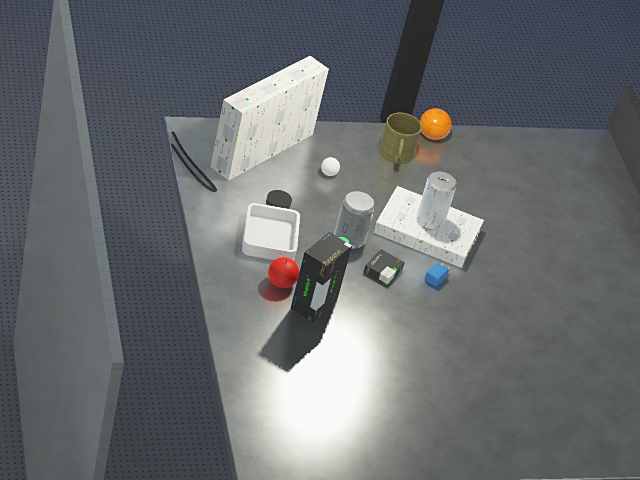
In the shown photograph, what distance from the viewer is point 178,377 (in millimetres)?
4819

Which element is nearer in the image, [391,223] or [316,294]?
[316,294]

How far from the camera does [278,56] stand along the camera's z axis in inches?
233.67

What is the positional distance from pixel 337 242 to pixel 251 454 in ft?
1.692

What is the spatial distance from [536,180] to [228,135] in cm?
77.9

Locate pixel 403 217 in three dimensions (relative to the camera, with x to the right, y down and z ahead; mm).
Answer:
(188, -51, 4208)

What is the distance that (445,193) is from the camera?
412.0 cm

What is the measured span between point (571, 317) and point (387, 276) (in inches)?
16.51

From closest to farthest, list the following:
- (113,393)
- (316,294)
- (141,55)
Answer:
1. (113,393)
2. (316,294)
3. (141,55)

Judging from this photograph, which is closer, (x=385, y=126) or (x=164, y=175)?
(x=385, y=126)

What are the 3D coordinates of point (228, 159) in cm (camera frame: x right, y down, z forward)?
(-20.6, -18.1, 420.6)

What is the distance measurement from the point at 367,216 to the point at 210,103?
5.584ft

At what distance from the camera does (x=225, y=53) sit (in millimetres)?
5893

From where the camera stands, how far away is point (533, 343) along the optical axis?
4.030 metres

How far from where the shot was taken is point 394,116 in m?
4.400

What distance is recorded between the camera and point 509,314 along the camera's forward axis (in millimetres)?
4084

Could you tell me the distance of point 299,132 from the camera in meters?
4.363
